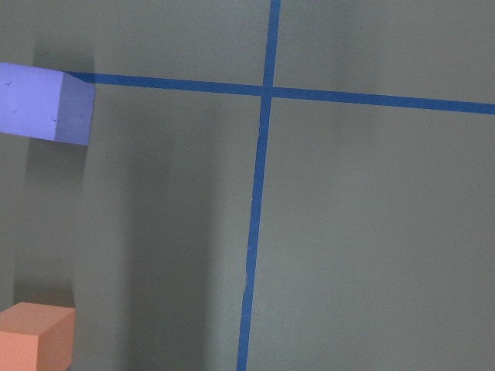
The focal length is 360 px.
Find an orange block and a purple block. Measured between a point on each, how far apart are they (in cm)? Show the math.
Orange block: at (35, 336), depth ≈ 31.2 cm
Purple block: at (42, 102), depth ≈ 30.7 cm
Gap in the image plane ≈ 20.4 cm
Depth gap = 31.2 − 30.7 = 0.5 cm
Straight-line distance = √(gap in the image plane² + depth gap²) = √(20.4² + 0.5²) = 20.4 cm
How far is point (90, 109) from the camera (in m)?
0.361
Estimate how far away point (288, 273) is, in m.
0.364
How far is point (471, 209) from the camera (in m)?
0.356
